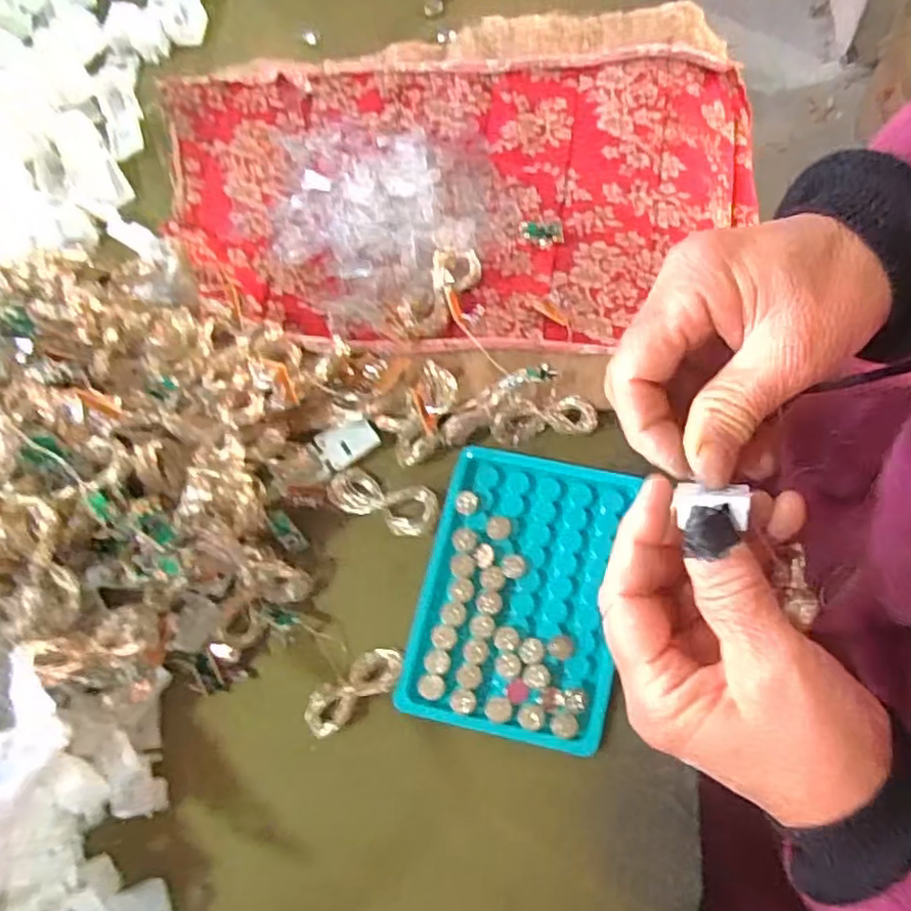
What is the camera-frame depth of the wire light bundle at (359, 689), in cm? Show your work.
Opposite edges: (307, 727), (401, 654)
Actual span across the line of sight ≈ 5.5 cm
Span in the image = √((401 - 307)² + (727 - 654)²) = 119 px
Focal length ≈ 670 px
Distance = focal length × actual span / span in the image = 670 × 5.5 / 119 = 31.0 cm
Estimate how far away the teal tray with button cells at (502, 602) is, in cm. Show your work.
Opposite edges: (555, 461), (496, 737)
Actual span across the line of sight ≈ 13.2 cm
Span in the image = √((555 - 496)² + (737 - 461)²) = 282 px
Distance = focal length × actual span / span in the image = 670 × 13.2 / 282 = 31.4 cm
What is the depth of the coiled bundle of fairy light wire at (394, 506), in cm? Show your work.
Opposite edges: (326, 486), (438, 519)
Actual span across the line of sight ≈ 5.7 cm
Span in the image = √((438 - 326)² + (519 - 486)²) = 117 px
Distance = focal length × actual span / span in the image = 670 × 5.7 / 117 = 32.6 cm
